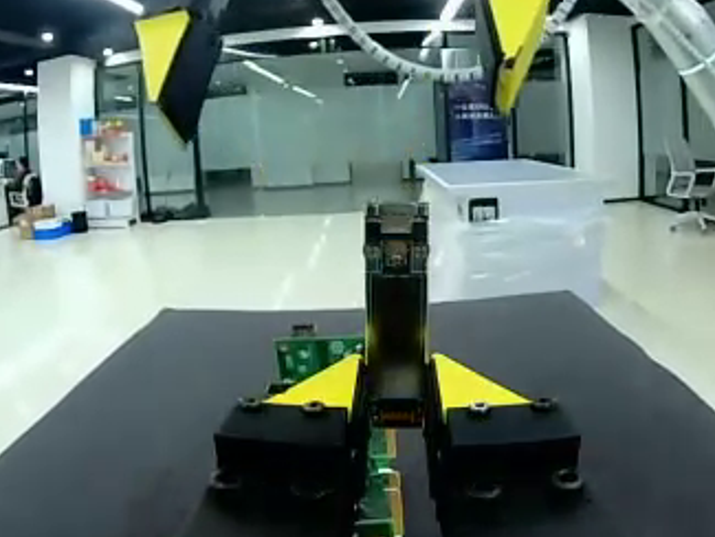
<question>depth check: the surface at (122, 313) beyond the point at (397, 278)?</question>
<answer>Yes</answer>
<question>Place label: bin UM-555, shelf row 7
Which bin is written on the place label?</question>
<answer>UM-555</answer>
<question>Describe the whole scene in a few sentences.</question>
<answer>A black gripper with yellow fingertips holds a dark, upright object over a dark table, with green circuit boards nearby. Behind the table is a bright, open indoor space with a pale floor, glass walls and a large, pale box-like object. Two more yellow and black pointed parts hang into view at the top.</answer>
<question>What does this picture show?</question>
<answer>It shows a robot gripper holding a dark object above a dark table with green circuit boards, in a bright office-like room.</answer>
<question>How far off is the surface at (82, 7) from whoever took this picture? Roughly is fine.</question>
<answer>3.9 metres</answer>
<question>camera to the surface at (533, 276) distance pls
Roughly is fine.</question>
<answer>2.3 metres</answer>
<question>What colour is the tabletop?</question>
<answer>Dark grey or black</answer>
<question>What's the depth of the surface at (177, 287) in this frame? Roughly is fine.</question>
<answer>3.3 metres</answer>
